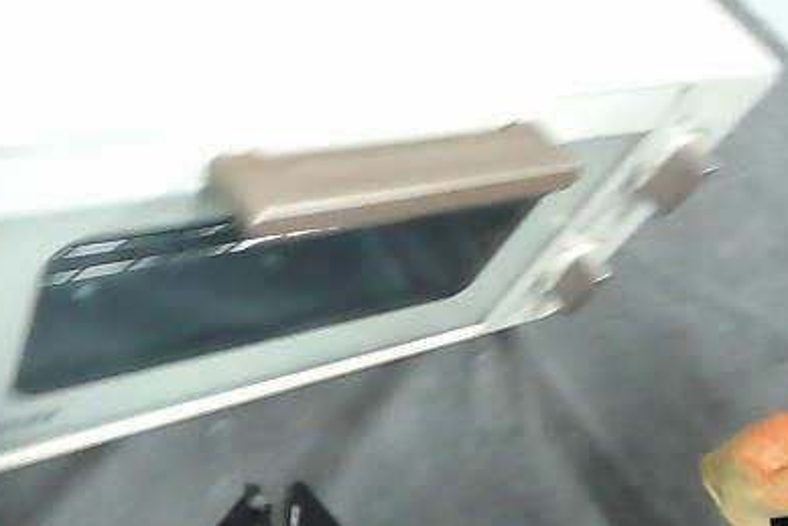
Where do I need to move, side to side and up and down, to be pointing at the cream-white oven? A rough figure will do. 28 mm left, 30 mm up
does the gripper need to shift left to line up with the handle no
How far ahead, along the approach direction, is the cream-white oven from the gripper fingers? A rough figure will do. around 127 mm
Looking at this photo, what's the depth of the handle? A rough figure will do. around 278 mm
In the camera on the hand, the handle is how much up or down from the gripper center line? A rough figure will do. 6 mm up
